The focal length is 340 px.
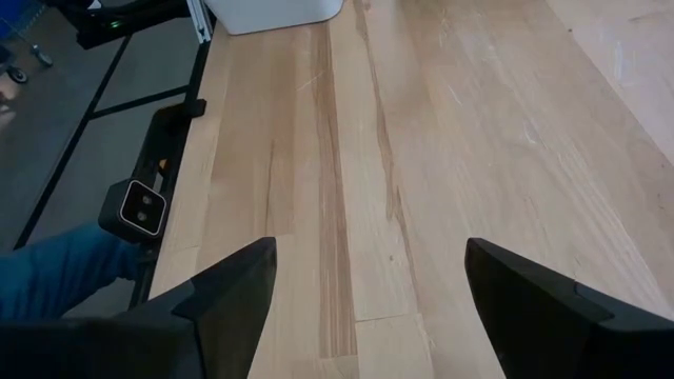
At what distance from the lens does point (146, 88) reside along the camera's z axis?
6.835 ft

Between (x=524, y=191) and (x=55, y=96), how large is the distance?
309.2cm

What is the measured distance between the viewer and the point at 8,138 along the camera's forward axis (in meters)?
2.237

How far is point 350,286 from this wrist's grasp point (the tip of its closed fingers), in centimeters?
15.4

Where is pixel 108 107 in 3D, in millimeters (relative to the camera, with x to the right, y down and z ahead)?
(-1415, -513, 2088)

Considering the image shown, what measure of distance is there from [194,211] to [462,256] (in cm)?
25.2

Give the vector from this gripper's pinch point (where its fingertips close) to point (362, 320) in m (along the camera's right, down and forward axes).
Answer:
(0.006, 0.072, 0.130)

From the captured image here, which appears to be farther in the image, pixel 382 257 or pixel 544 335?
pixel 382 257

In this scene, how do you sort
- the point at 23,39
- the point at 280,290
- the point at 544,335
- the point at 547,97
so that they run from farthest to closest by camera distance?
1. the point at 23,39
2. the point at 547,97
3. the point at 280,290
4. the point at 544,335

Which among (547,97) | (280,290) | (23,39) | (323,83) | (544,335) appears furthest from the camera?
(23,39)

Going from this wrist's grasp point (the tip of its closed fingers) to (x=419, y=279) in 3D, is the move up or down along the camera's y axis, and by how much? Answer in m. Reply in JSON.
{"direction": "down", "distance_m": 0.044}

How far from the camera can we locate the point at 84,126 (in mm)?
2055

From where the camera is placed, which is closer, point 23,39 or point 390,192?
point 390,192

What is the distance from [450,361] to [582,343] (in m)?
0.171

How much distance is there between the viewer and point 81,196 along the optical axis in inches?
66.85

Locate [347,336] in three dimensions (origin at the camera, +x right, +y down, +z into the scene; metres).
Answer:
(0.006, 0.101, 0.236)

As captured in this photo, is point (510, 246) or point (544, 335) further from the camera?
point (510, 246)

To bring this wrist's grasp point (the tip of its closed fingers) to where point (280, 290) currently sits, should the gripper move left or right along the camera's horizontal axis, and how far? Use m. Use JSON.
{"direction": "left", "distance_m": 0.056}

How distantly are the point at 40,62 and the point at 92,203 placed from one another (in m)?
2.013

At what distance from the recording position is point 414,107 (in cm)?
32.9

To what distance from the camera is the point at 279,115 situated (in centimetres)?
37.9

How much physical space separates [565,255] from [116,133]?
2.230 meters

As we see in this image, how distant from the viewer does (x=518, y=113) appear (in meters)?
0.293

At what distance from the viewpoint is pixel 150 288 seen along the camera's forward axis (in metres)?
0.304

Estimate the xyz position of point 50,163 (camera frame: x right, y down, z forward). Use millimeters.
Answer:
(-1649, -156, 1934)

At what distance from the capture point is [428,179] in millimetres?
284

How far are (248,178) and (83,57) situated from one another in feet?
10.261
